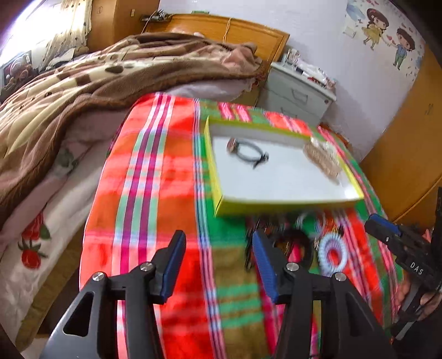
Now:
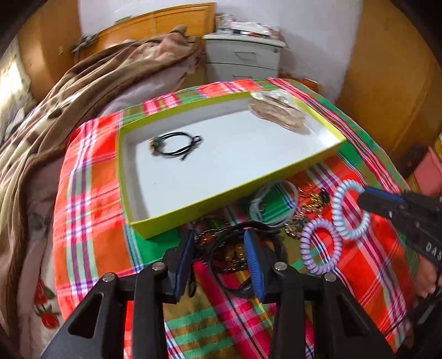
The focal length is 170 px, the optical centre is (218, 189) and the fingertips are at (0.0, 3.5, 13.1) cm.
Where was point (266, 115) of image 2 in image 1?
[313, 159]
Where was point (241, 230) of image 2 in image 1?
[288, 234]
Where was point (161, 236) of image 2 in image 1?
[231, 218]
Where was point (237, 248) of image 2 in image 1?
[285, 245]
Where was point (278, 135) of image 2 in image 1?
[318, 177]
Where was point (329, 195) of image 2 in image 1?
[343, 232]
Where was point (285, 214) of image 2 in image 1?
[314, 235]
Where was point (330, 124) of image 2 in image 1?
[356, 183]
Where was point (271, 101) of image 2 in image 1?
[322, 150]
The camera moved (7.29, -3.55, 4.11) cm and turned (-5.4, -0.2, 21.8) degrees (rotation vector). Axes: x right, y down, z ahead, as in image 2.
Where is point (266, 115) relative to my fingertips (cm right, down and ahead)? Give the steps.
Match in image 1: (313, 159)
Lens distortion: too large to triangulate
Depth by eye ≈ 23.8 cm
Right of the camera ≈ 7.4 cm
Down from the camera ≈ -11.5 cm
Offset = (right, down, depth) - fingertips = (7.4, -11.5, 23.8) - (0.0, 3.5, 13.1) = (7.4, -15.0, 10.7) cm
Between the fingers? no
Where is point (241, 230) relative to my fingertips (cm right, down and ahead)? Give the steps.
Match in image 1: (288, 234)
Lens distortion: too large to triangulate
Depth by eye ≈ 13.1 cm
Right of the camera = (x - centre x) × depth / focal length = (241 - 218) × 13.1 / 170 = 1.8 cm
Down from the camera = (y - centre y) × depth / focal length = (230 - 189) × 13.1 / 170 = 3.2 cm
Offset = (right, down, depth) - fingertips = (1.8, 3.2, 13.1) - (0.0, 3.5, 13.1) = (1.8, -0.3, 0.0) cm
Between the fingers? yes
